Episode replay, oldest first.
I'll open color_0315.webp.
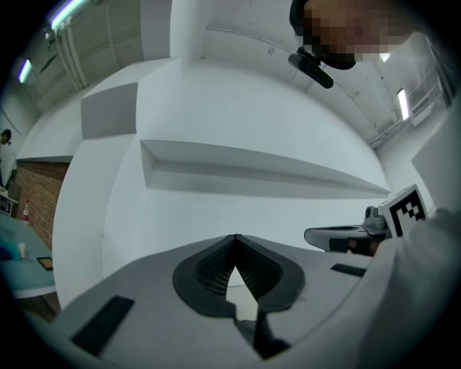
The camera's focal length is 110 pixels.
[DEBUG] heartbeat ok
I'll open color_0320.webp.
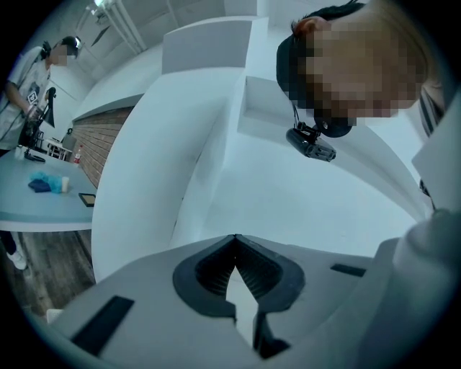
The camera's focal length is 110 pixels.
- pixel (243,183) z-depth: 39 cm
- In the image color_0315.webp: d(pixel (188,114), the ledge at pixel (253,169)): 41 cm
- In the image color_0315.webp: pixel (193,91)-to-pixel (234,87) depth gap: 11 cm
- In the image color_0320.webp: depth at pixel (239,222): 37 cm
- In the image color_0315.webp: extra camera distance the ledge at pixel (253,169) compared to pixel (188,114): 13 cm
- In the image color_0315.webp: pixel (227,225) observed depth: 44 cm
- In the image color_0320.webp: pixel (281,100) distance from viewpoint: 31 cm
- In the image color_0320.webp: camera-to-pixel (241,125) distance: 42 cm
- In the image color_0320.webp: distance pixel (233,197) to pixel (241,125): 29 cm
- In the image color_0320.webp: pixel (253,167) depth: 39 cm
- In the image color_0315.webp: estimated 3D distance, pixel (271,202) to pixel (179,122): 56 cm
